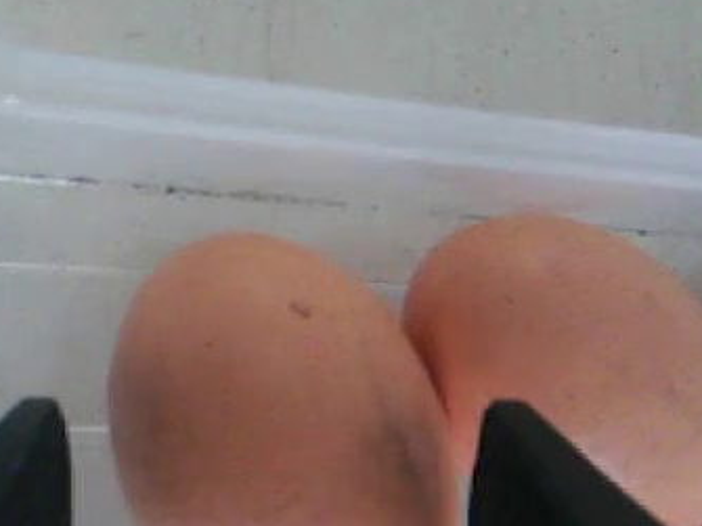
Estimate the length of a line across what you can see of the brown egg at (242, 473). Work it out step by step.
Actual span ≈ 3.9 cm
Edges: (139, 525), (428, 381)
Span in the image = √((428 − 139)² + (525 − 381)²) = 323 px
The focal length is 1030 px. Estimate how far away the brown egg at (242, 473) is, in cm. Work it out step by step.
Depth = focal length × actual span ÷ span in the image = 1030 × 3.9 ÷ 323 = 12.4 cm
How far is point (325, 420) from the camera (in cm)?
11.6
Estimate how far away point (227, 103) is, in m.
0.169
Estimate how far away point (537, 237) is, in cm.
13.8
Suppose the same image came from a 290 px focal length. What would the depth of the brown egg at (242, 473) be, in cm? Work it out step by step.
Depth = focal length × actual span ÷ span in the image = 290 × 3.9 ÷ 323 = 3.5 cm
